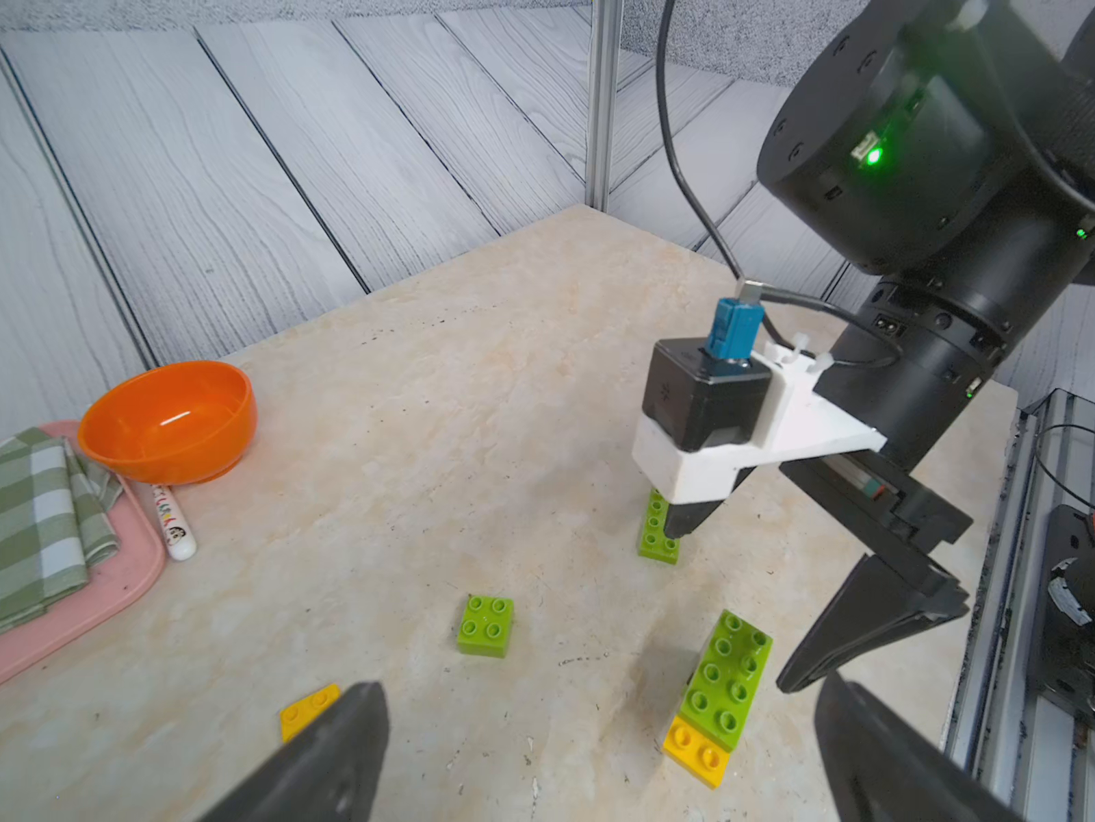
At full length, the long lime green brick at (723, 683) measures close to 62 millimeters.
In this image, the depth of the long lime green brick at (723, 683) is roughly 244 millimeters.
